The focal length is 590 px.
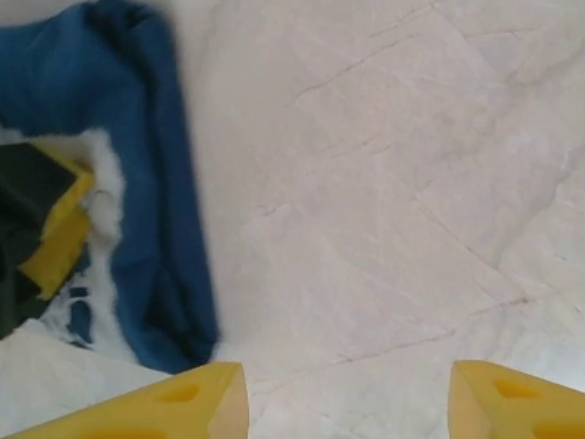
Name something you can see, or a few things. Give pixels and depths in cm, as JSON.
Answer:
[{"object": "navy shirt", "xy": [149, 184], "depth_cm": 31.6}]

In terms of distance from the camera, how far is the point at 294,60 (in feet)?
0.83

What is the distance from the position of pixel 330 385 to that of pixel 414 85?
0.16 meters

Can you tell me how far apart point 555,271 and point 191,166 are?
188 mm

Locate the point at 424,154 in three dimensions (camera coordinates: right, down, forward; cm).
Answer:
(5.2, -2.6, 22.8)

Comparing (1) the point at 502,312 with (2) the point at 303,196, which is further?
(2) the point at 303,196

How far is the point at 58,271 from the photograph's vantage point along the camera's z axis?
33.8 cm

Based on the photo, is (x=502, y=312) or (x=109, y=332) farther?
(x=109, y=332)

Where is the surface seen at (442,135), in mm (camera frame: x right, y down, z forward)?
(58, -33, 221)

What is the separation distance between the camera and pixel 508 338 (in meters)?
0.23

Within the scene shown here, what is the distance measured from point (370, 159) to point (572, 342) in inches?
4.12

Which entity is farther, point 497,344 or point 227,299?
point 227,299

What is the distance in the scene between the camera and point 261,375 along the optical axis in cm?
32.6

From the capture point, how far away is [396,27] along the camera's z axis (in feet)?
0.72

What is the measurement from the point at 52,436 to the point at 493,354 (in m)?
0.20

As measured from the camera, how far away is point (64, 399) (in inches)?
19.03

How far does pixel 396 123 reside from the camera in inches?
9.12

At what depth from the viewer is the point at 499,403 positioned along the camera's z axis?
74mm
